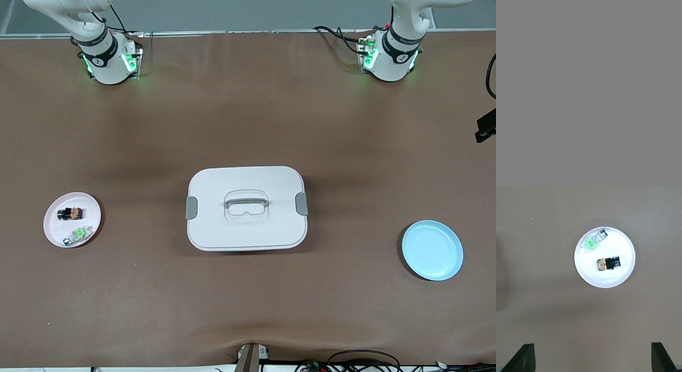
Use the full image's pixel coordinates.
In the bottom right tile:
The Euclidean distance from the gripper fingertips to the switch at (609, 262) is 17.6 inches.
